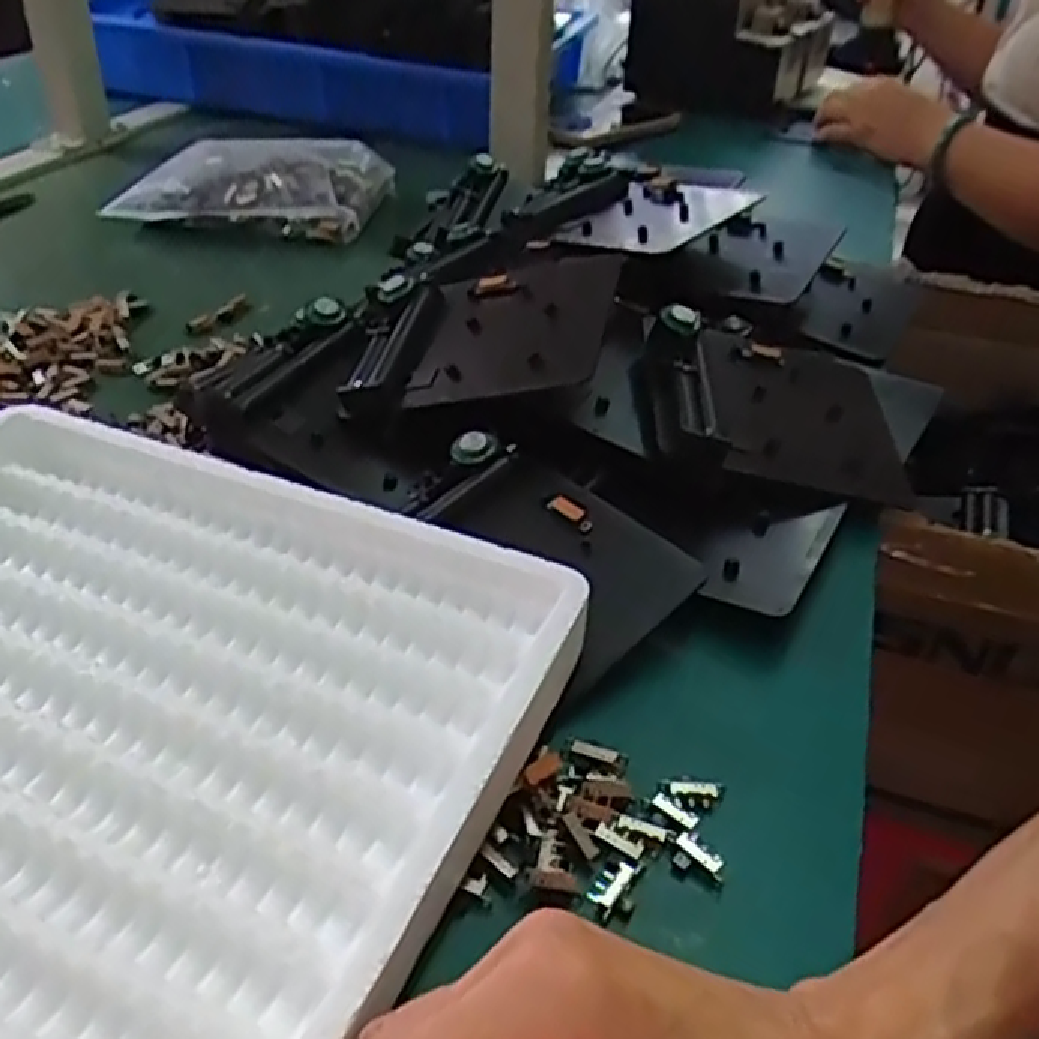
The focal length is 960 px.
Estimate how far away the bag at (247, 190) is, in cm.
79.6
